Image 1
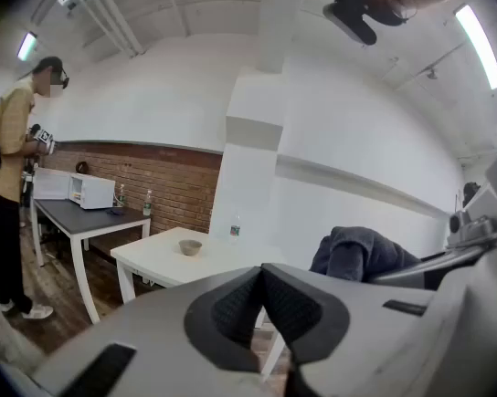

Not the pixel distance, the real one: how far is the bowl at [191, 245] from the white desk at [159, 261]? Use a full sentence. The Euclidean distance from the bowl at [191, 245] to the white desk at [159, 261] measures 7.4 inches.
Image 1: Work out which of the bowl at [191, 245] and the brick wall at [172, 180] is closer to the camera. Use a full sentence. Measured from the camera, the closer of the bowl at [191, 245] and the brick wall at [172, 180] is the bowl.
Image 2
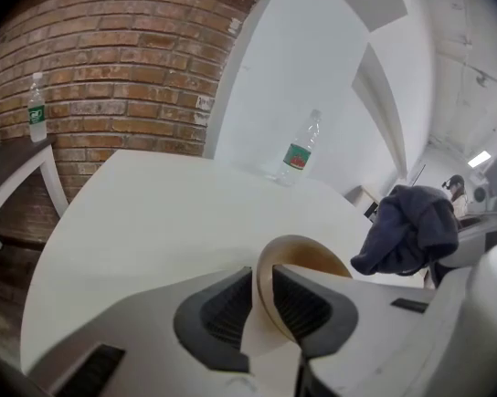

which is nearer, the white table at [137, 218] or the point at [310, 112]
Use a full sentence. Depth-wise, of the white table at [137, 218] and the point at [310, 112], the nearer is the white table at [137, 218].
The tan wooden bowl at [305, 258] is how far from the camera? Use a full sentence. From the lens, the tan wooden bowl at [305, 258] is about 5.4 inches away.
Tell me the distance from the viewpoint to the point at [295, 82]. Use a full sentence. The camera is separated from the point at [295, 82] by 12.3 inches.
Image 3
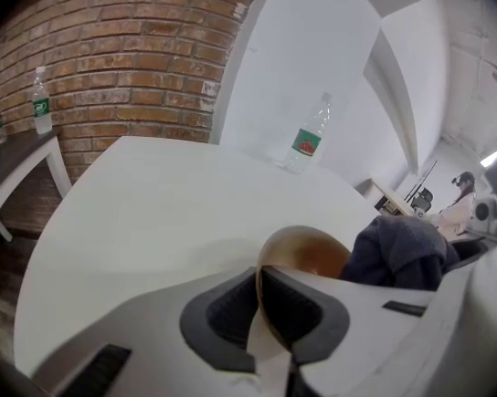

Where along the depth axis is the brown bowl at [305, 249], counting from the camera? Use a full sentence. The range from the camera to the brown bowl at [305, 249] is 5.3 inches.
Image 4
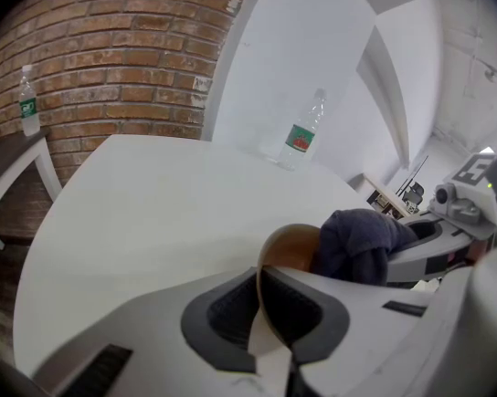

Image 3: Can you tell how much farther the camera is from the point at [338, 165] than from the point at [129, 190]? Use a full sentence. The distance from the camera to the point at [338, 165] minus the distance to the point at [129, 190] comes out to 28.9 inches.
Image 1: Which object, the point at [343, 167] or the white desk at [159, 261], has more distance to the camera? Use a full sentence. Given the point at [343, 167] and the white desk at [159, 261], the farther one from the lens is the point at [343, 167].
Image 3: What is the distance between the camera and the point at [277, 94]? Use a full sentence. The camera is separated from the point at [277, 94] by 12.3 inches.
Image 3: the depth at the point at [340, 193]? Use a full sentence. The distance from the camera to the point at [340, 193] comes out to 15.0 inches.
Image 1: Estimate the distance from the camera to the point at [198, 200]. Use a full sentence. Looking through the camera, the point at [198, 200] is about 46.0 inches away.
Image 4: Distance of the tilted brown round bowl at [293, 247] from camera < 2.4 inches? no
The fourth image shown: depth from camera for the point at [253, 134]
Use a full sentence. The distance from the camera to the point at [253, 134] is 14.9 inches.
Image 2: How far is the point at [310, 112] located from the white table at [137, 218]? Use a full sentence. The Euclidean distance from the point at [310, 112] to the white table at [137, 218] measures 20.4 inches.
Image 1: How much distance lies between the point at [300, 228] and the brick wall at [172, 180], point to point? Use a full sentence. The distance from the point at [300, 228] to the brick wall at [172, 180] is 49.0 inches.
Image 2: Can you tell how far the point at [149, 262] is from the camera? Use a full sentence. The distance between the lens and the point at [149, 262] is 4.6 inches.
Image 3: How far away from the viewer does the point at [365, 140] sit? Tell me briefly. The depth of the point at [365, 140] is 31.9 inches.
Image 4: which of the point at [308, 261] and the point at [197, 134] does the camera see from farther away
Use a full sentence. Comparing the point at [308, 261] with the point at [197, 134], the object at greater depth is the point at [197, 134].
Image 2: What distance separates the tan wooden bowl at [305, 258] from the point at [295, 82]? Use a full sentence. The distance from the tan wooden bowl at [305, 258] to the point at [295, 82] is 17.3 inches.
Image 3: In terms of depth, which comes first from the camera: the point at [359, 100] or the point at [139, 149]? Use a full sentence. Of the point at [359, 100] and the point at [139, 149], the lower depth value goes to the point at [139, 149].
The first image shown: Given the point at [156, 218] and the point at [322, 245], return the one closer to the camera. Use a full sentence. Checking the point at [156, 218] against the point at [322, 245], the one with less depth is the point at [322, 245].
